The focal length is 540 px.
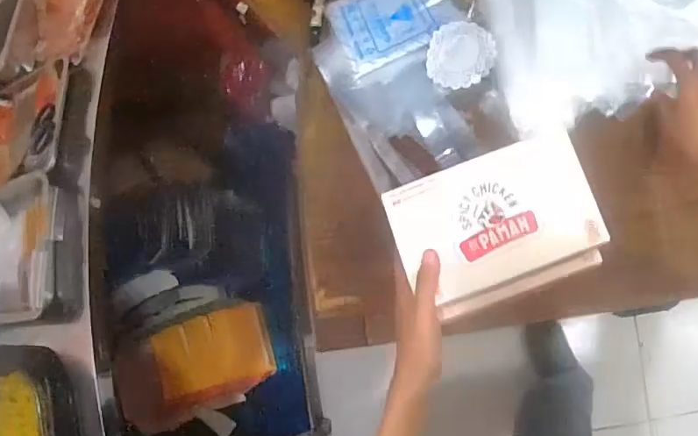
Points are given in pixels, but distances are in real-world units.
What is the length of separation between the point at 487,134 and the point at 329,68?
0.21 metres

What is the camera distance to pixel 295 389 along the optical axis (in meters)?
1.40

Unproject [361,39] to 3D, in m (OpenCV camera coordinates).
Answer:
(0.004, -0.214, 0.635)

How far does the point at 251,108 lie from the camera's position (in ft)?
4.82

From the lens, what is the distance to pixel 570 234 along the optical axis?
42.2cm

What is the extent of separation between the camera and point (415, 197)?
0.47m

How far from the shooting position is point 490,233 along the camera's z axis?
0.44m

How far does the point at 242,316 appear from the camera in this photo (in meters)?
1.34

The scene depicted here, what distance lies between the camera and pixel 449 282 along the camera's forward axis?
1.480 ft

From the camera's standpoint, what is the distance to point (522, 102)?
0.57m

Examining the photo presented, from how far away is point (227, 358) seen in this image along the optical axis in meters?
1.32

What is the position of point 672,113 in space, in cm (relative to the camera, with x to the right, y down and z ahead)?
(29.8, -10.7, 43.9)

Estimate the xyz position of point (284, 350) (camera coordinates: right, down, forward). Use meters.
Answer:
(-0.182, 0.335, 1.397)
